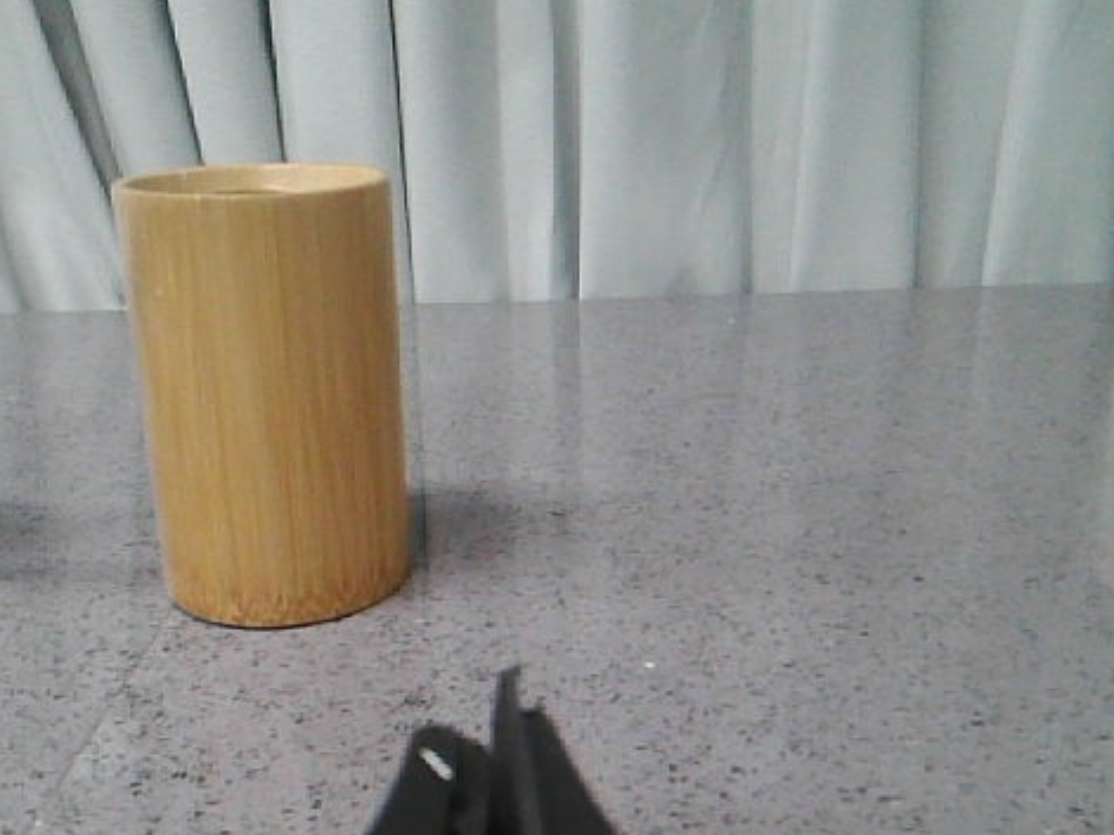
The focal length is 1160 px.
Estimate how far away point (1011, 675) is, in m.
0.317
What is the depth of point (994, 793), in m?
0.270
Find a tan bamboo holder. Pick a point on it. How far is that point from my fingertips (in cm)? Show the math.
Where the fingertips would meet: at (493, 810), depth: about 11.7 cm
Tan bamboo holder: at (263, 287), depth: about 32.0 cm
Forward = object depth - fingertip depth = 32.0 - 11.7 = 20.3 cm
Right of the fingertips: about -5.8 cm
Down from the fingertips: about -8.8 cm
Total distance = sqrt(forward^2 + right^2 + down^2) = sqrt(20.3^2 + (-5.8)^2 + (-8.8)^2) = 22.9 cm
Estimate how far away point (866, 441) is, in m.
0.495
